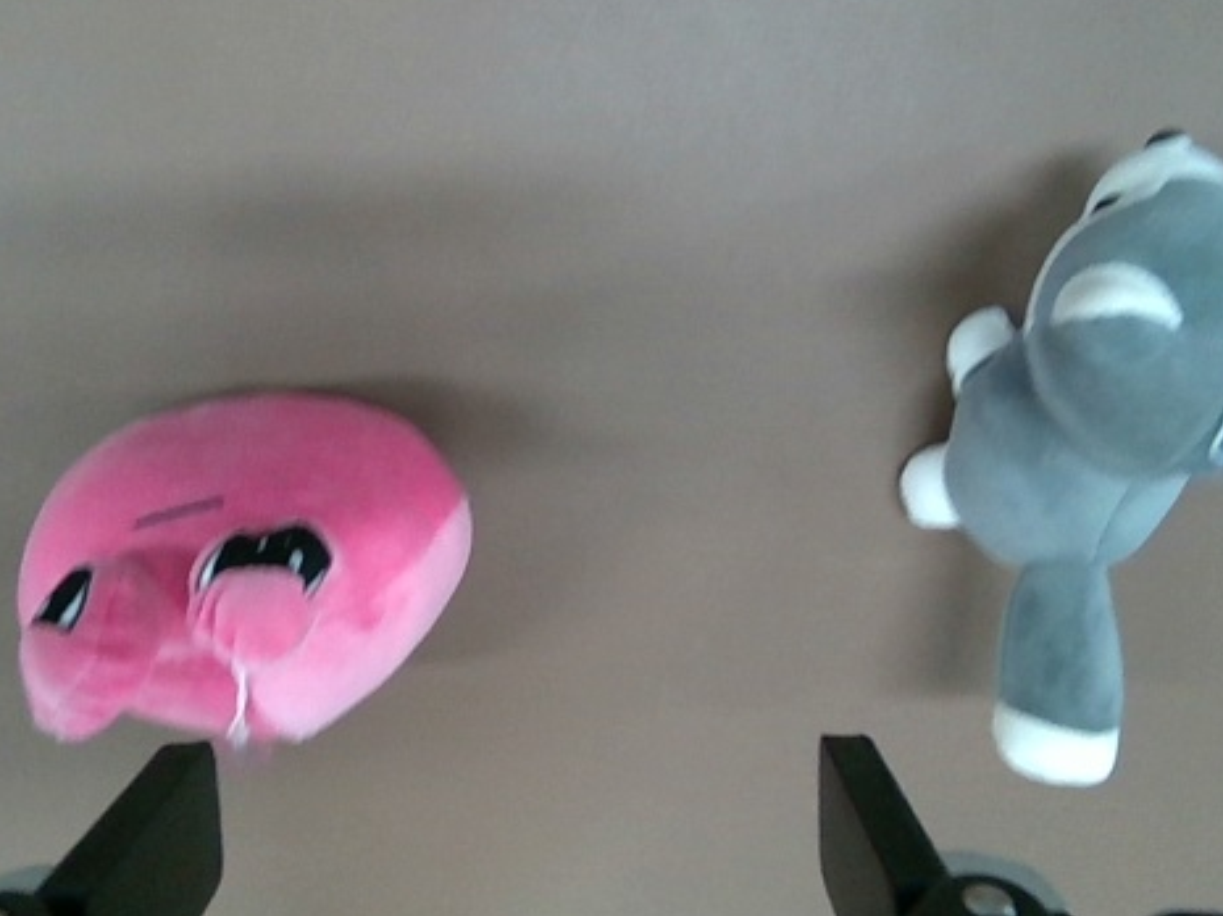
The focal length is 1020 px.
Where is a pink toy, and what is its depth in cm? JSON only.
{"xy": [240, 564], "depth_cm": 33.6}
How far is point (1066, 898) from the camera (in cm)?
59.3
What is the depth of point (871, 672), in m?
0.55
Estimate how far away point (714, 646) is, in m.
0.55
